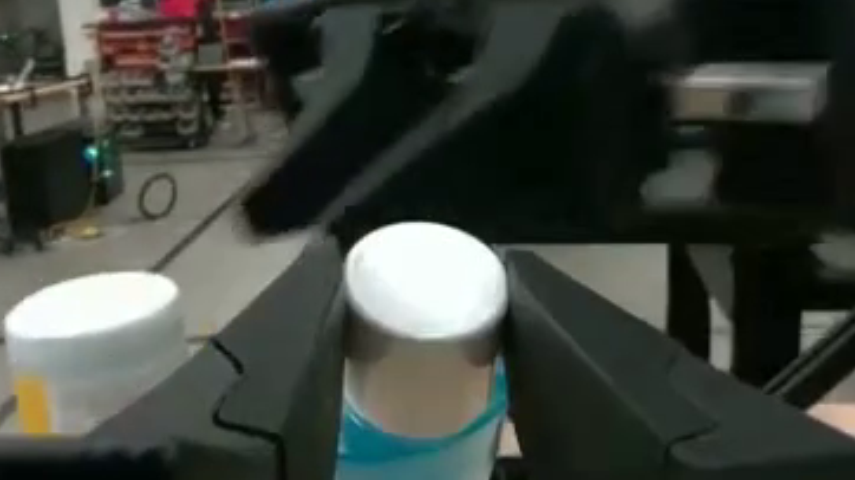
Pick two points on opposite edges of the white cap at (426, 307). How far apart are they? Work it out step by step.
Actual span ≈ 2.9 cm
Edge pixels: (426, 223), (426, 436)
Span in pixels = 436 - 223 = 213 px
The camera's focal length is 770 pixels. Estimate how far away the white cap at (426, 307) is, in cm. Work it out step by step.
Distance from the camera = focal length * actual span / span in pixels = 770 * 2.9 / 213 = 10.5 cm
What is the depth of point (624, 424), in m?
0.07
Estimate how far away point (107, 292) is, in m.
0.49
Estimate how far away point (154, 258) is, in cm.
395.7
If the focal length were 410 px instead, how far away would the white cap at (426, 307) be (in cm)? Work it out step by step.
Distance from the camera = focal length * actual span / span in pixels = 410 * 2.9 / 213 = 5.6 cm
